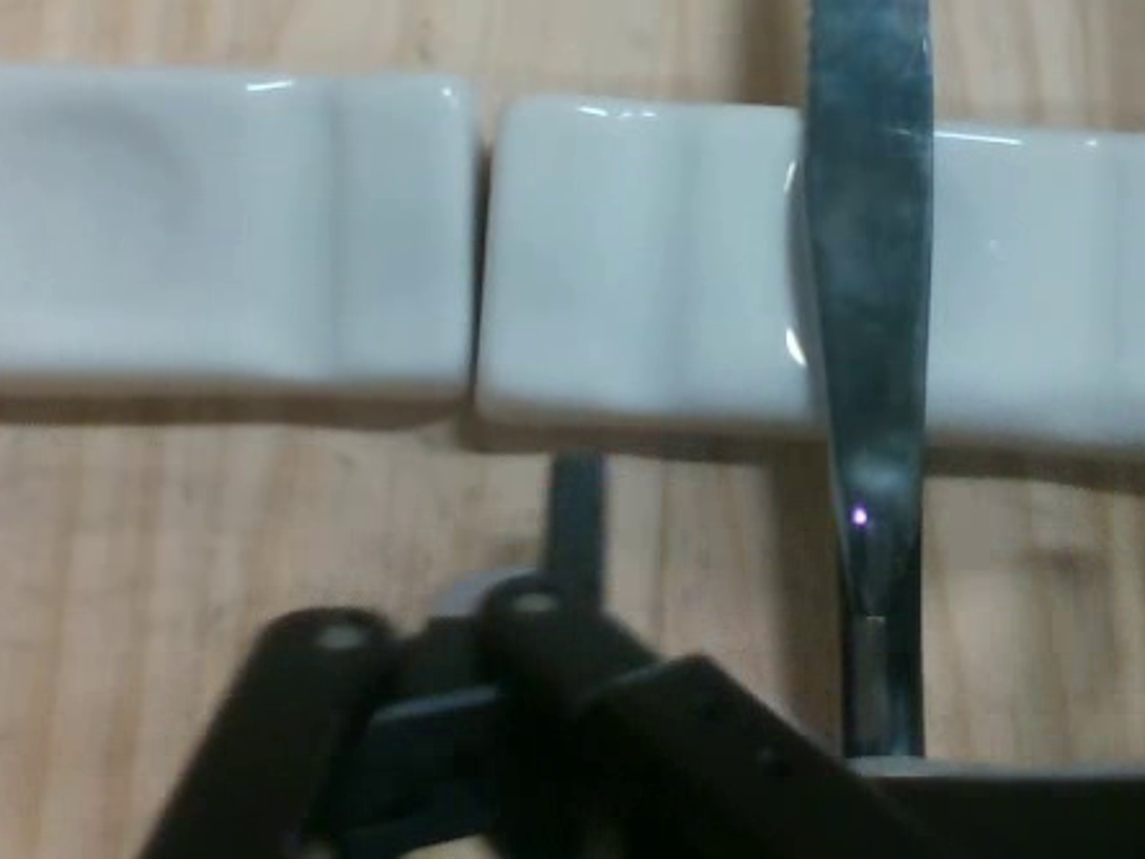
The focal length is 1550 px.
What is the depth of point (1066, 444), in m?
0.218
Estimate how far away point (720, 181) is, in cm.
21.8
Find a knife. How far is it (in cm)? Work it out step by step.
Pixel: (867, 122)
Edges: (805, 225), (929, 225)
Size in the image = 929 − 805 = 124 px
True size ≈ 1.7 cm
Distance from the camera = focal length × true size / size in the image = 1550 × 1.7 / 124 = 21.2 cm
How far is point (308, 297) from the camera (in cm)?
21.7
